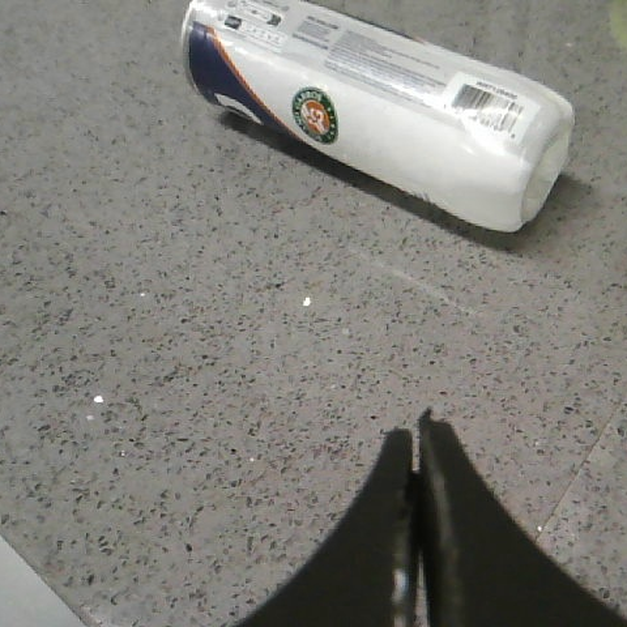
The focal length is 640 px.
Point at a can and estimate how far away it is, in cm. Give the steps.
Pixel: (460, 131)
Edges: (342, 161), (399, 33)
Span in pixels = sqrt((399 - 342)^2 + (161 - 33)^2) = 140 px
True span: about 7.0 cm
Depth = focal length * true span / span in pixels = 640 * 7.0 / 140 = 32.0 cm
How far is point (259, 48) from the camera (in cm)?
33.8
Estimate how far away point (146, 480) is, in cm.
25.6
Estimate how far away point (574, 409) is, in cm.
27.7
